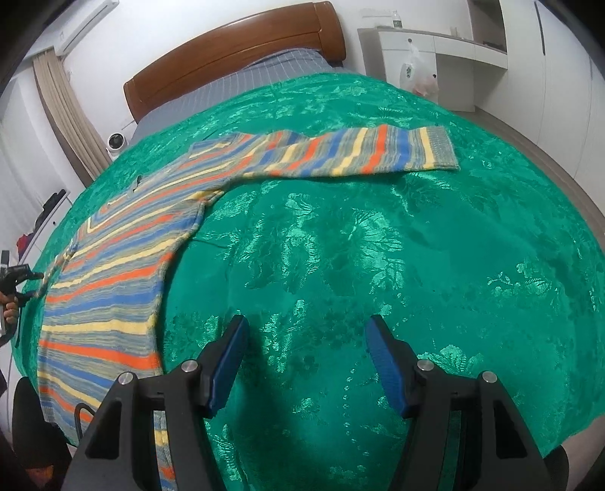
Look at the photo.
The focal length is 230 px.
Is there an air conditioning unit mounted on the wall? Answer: Yes, a white air conditioning unit is mounted high on the wall.
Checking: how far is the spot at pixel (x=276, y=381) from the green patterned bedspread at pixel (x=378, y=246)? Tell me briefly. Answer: 103 mm or so.
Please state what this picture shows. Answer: The picture shows a striped long-sleeved garment spread on a green-covered bed in a bedroom, viewed from behind the two fingers of a gripper.
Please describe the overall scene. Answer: The scene is a bedroom in which a bed with a brown wooden headboard is covered by a shiny green patterned bedspread. A garment with multicoloured stripes lies on the bed, with one sleeve extended, and two black gripper fingers with blue pads appear in the foreground. White cabinets and a white desk stand along the right side, while a beige curtain hangs on the left.
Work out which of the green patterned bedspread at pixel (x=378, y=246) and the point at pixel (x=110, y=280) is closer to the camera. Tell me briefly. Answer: the green patterned bedspread
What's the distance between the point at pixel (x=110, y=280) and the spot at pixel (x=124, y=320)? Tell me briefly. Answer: About 76 mm, straight-line.
